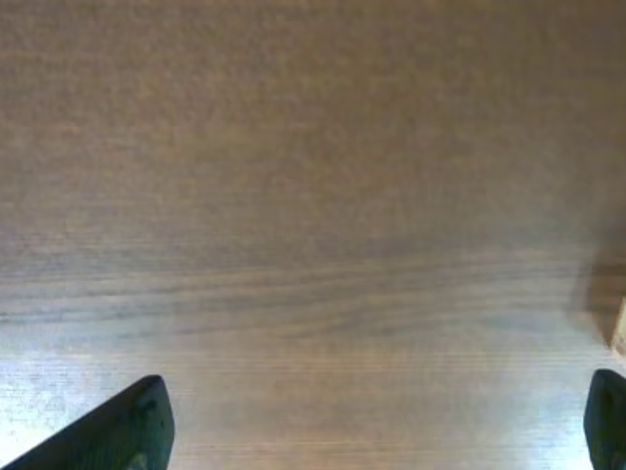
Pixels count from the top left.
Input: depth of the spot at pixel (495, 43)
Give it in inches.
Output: Roughly 8.4 inches from the viewpoint.
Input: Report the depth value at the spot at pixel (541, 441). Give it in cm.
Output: It's 26.1 centimeters away.
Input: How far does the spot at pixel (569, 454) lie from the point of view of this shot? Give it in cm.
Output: Around 26.1 centimeters.
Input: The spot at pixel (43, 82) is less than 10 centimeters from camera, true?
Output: No
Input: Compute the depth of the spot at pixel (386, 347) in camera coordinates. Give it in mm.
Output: The camera is 253 millimeters from the spot at pixel (386, 347).
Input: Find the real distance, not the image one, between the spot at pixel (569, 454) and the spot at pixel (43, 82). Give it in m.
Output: That's roughly 0.300 meters.
